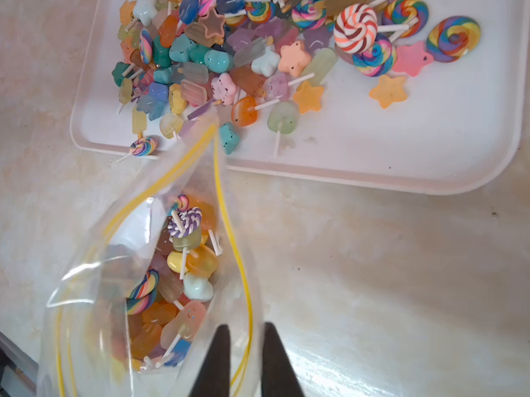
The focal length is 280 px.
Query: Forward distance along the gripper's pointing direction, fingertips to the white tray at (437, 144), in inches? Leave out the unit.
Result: 3.8
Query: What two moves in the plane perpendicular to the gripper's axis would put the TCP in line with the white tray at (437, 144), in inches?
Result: right 4.5, then up 1.2
